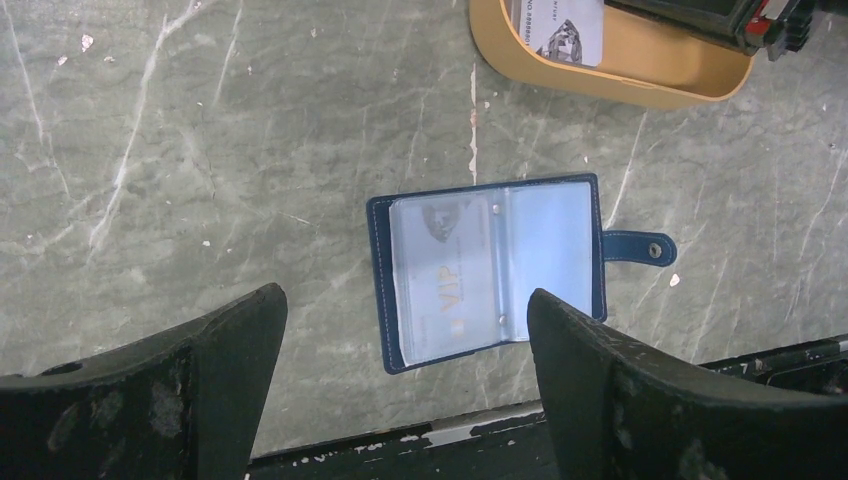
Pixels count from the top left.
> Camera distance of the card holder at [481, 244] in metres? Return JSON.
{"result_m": 0.257}
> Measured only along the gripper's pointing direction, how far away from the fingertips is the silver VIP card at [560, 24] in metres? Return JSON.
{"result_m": 0.164}
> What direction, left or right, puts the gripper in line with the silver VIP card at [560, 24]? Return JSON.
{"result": "right"}
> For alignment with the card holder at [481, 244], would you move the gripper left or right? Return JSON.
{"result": "right"}
